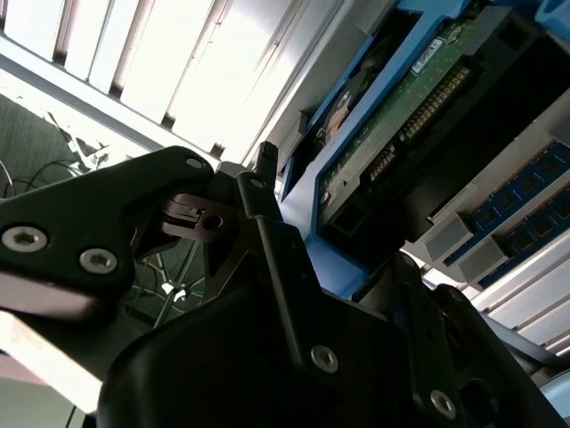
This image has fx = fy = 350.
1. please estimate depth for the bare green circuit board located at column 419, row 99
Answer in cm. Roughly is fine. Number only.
9
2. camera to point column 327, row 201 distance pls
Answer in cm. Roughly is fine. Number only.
11
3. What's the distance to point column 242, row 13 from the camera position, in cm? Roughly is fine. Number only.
21
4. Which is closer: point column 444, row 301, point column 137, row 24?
point column 444, row 301
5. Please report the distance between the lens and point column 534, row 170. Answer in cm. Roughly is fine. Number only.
23
